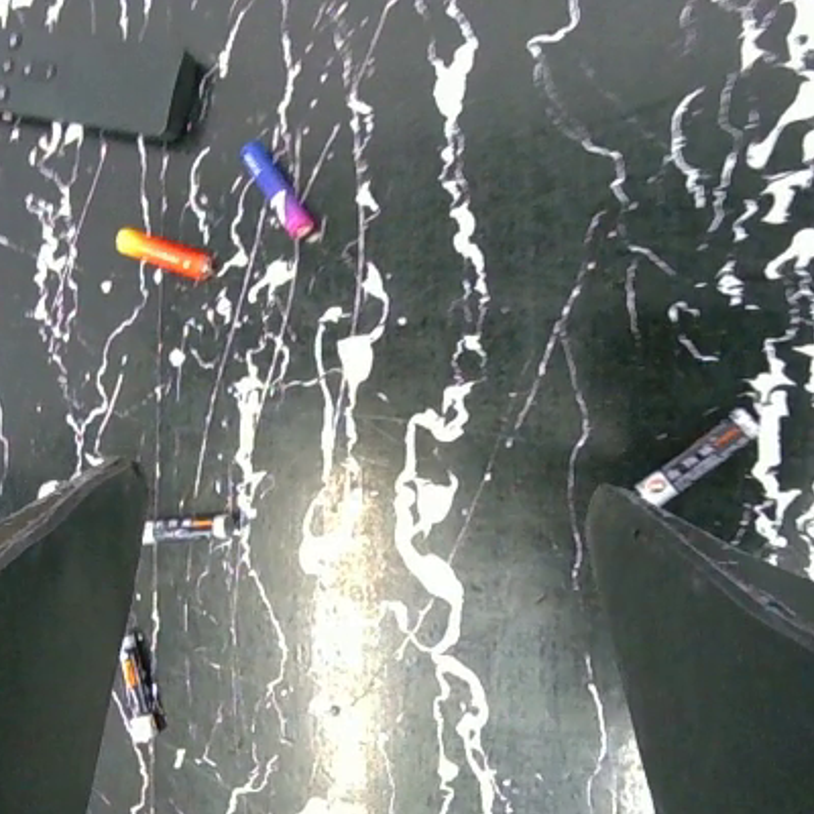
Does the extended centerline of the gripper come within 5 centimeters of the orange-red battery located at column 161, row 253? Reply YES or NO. NO.
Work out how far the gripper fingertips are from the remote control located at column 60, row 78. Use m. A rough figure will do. 0.29 meters.
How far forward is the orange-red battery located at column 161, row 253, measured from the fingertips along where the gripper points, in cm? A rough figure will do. 18 centimeters.
